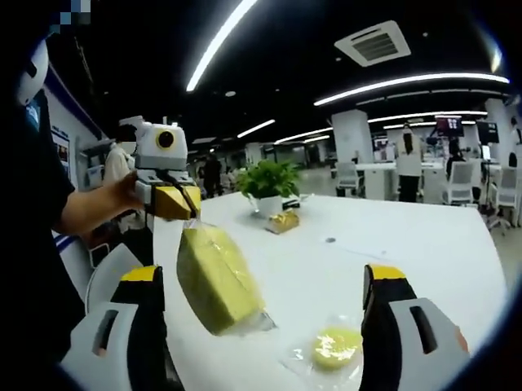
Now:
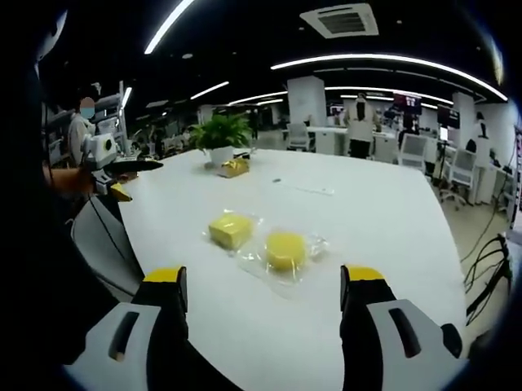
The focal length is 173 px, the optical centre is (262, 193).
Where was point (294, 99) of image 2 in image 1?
[340, 135]
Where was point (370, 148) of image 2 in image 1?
[419, 183]
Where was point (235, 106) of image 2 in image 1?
[282, 144]
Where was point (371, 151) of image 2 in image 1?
[420, 185]
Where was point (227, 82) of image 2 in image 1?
[273, 120]
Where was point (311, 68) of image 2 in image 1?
[353, 100]
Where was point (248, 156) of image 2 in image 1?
[298, 205]
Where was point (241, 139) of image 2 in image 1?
[291, 188]
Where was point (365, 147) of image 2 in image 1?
[415, 183]
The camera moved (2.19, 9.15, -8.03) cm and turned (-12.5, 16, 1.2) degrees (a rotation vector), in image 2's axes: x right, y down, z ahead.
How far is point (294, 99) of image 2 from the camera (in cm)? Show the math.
Match in image 1: (340, 135)
Lens distortion: too large to triangulate
Depth by eye ≈ 525.1 cm
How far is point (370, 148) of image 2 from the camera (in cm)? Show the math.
Match in image 1: (419, 183)
Lens distortion: too large to triangulate
Depth by eye ≈ 250.8 cm
